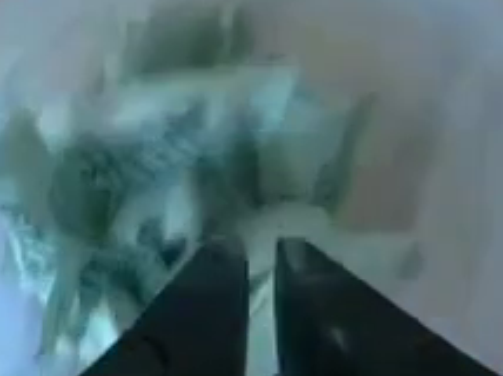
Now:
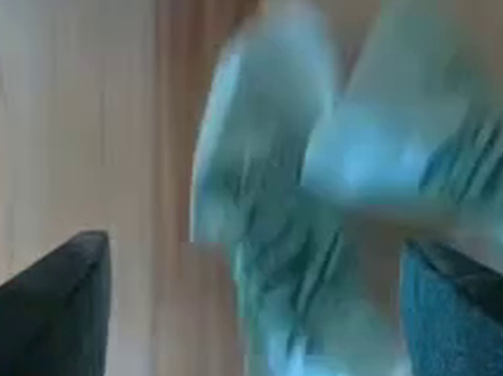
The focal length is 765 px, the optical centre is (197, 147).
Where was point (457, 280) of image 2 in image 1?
on the gripper
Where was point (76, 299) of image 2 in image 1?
on the gripper
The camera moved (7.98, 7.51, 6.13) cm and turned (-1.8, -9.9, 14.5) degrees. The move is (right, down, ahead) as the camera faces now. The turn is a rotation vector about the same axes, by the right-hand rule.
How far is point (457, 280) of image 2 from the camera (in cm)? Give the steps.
In image 1: it moves with the camera, so can't triangulate
Estimated depth ≈ 9.3 cm
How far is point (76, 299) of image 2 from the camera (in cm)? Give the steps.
In image 1: it moves with the camera, so can't triangulate
Estimated depth ≈ 8.6 cm
